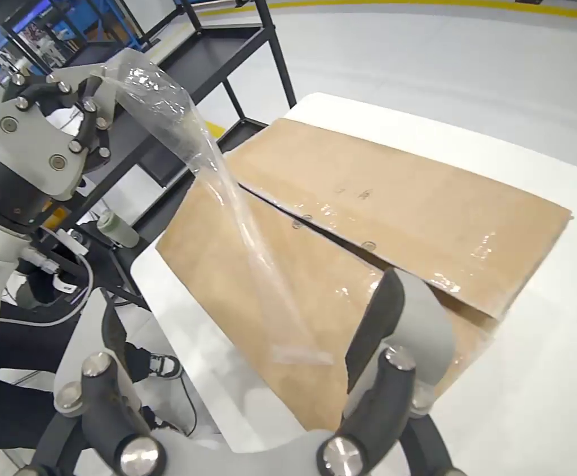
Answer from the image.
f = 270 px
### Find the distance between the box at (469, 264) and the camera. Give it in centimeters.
19.1cm

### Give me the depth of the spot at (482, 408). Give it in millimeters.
284mm

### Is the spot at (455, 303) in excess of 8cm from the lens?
yes

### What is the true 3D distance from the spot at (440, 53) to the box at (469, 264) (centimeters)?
193.9cm

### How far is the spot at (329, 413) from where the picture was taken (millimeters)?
180mm

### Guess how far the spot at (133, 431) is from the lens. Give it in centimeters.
5.7cm

